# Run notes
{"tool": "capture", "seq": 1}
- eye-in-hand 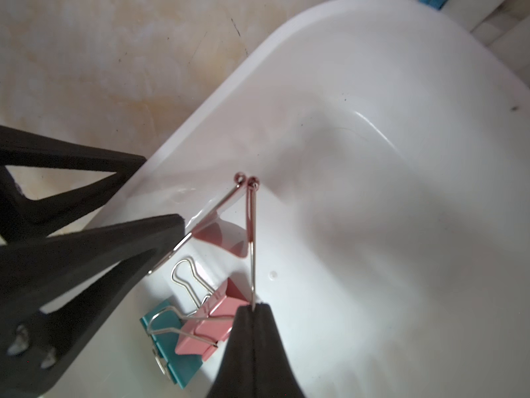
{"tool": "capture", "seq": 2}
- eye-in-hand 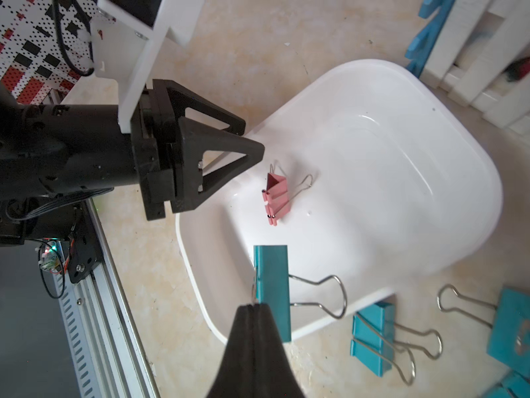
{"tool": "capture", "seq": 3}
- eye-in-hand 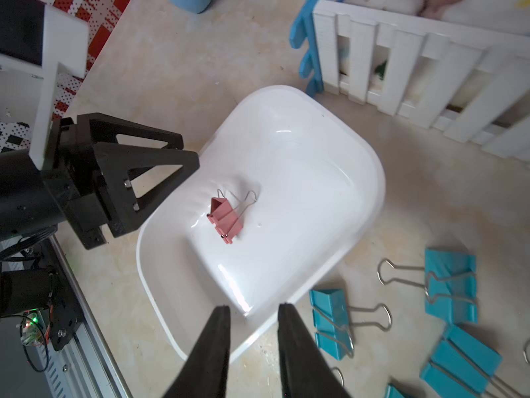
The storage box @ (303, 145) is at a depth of 26.2 cm.
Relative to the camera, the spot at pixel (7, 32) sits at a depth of 10.8 cm.
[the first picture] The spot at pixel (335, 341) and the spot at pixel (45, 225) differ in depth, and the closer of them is the spot at pixel (45, 225).
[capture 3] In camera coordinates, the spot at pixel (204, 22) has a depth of 35.9 cm.
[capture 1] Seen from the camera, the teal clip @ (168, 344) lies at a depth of 14.9 cm.
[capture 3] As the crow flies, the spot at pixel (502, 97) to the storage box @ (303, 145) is 15.5 cm.
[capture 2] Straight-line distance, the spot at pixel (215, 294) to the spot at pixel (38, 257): 40.7 cm.
